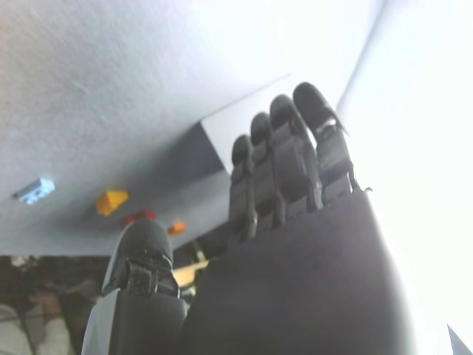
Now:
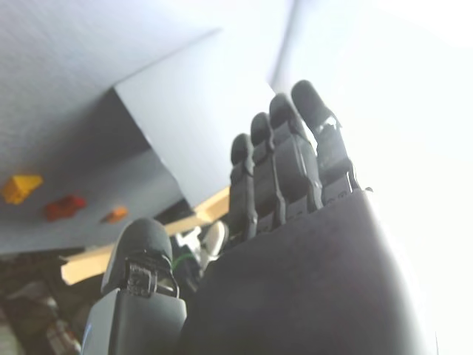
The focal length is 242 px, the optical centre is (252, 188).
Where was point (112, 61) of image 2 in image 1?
[203, 101]
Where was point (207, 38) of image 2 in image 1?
[283, 79]
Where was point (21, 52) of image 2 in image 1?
[138, 95]
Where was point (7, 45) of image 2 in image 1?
[129, 90]
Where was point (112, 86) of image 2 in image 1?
[199, 121]
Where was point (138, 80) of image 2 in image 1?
[221, 116]
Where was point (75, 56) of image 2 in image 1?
[176, 97]
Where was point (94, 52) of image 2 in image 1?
[191, 94]
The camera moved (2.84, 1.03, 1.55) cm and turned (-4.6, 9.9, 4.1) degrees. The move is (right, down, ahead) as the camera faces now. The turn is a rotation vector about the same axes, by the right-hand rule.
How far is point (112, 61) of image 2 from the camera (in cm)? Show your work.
Same point in image 1: (203, 101)
Lens distortion: small
With the camera's turn undone = (203, 101) rotated by (4.6, -9.9, -4.1) degrees = (147, 78)
Shift in x = 147 − 112 = 35 px
Pixels from centre = 147 − 252 = -105 px
Depth = (focal length × move right − pixels from centre × move ahead) / shift = (242 × 2.84 − (-105) × 1.55) / 35 = (687.28 − (-162.75)) / 35 = 850.03 / 35 = 24.3 cm
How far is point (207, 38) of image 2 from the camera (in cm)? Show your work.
Same point in image 1: (283, 79)
Lens distortion: small
With the camera's turn undone = (283, 79) rotated by (4.6, -9.9, -4.1) degrees = (233, 55)
Shift in x = 233 − 207 = 26 px
Pixels from centre = 233 − 252 = -19 px
Depth = (focal length × move right − pixels from centre × move ahead) / shift = (242 × 2.84 − (-19) × 1.55) / 26 = (687.28 − (-29.45)) / 26 = 716.73 / 26 = 27.6 cm
